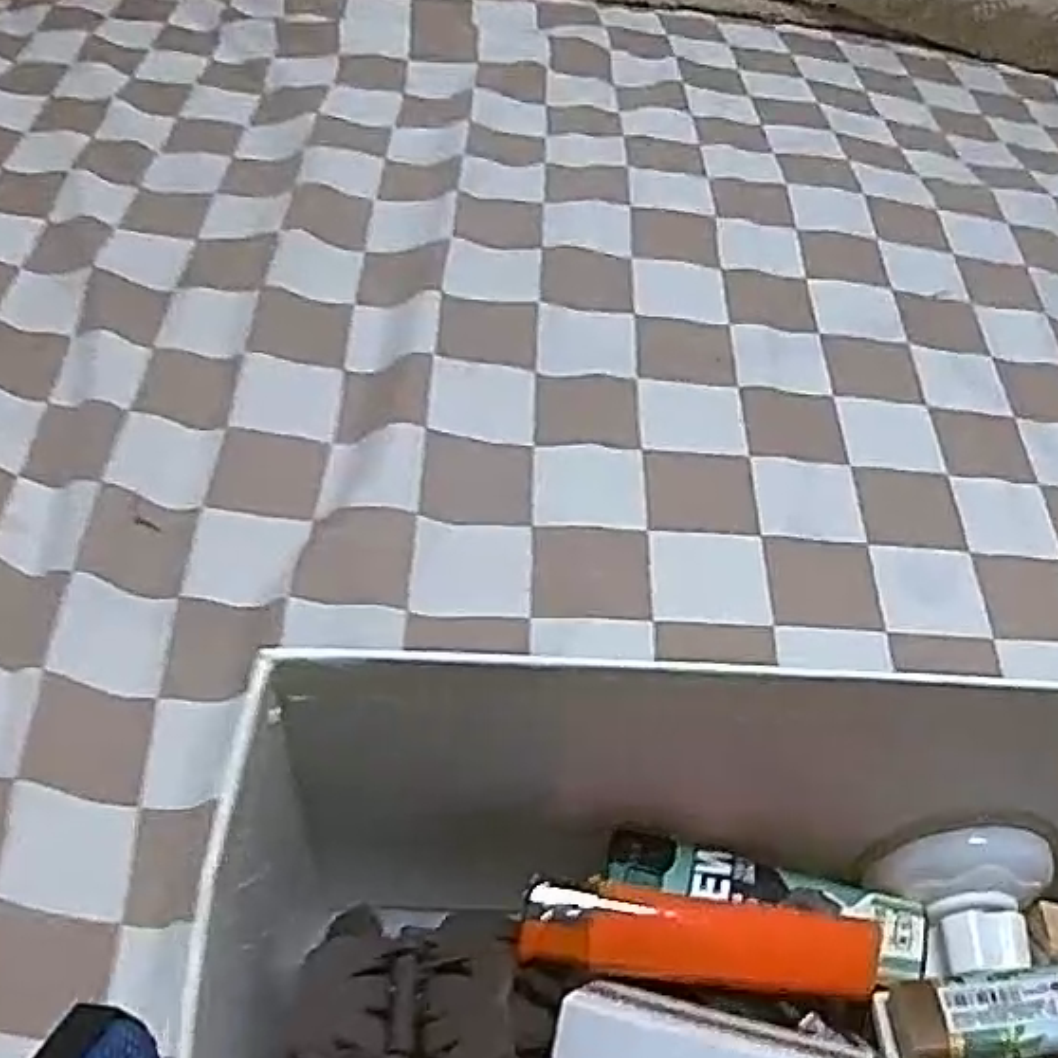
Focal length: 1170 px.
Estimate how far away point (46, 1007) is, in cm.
27.6
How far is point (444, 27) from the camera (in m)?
0.601
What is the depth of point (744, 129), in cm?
57.5
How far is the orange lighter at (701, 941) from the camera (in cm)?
26.9
